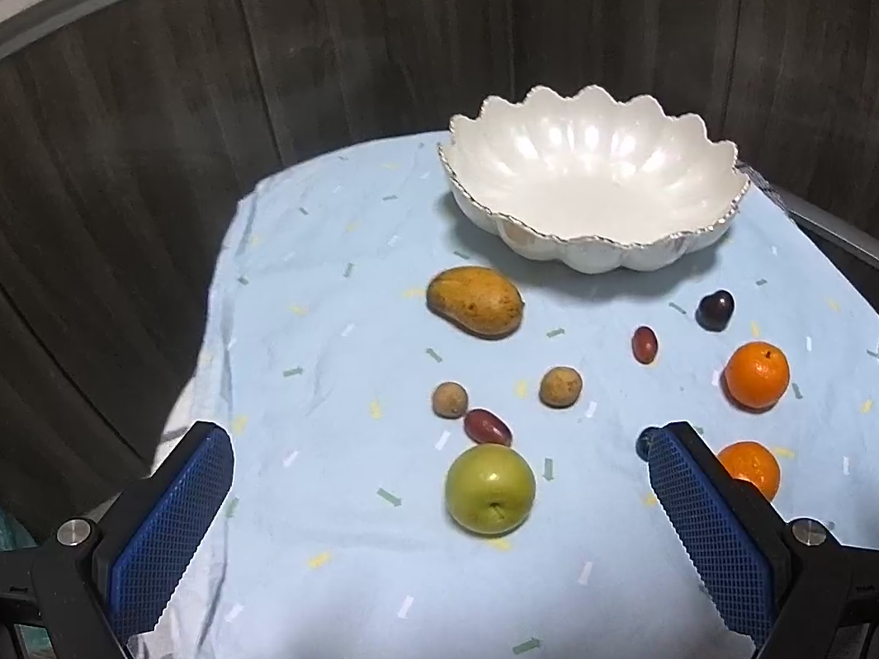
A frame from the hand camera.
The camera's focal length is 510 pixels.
max dimension of the mango (metres)	0.073
required jaw opening for the mango (metres)	0.049
closer to camera (the empty white scalloped bowl vs the dark wood-panelled counter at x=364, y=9)	empty white scalloped bowl
straight-line distance the dark plum at x=716, y=308 to the mango at x=475, y=303 (metres)	0.179
nearer of the mango and the light blue cloth	light blue cloth
closer to viewer the dark plum vs the green apple	green apple
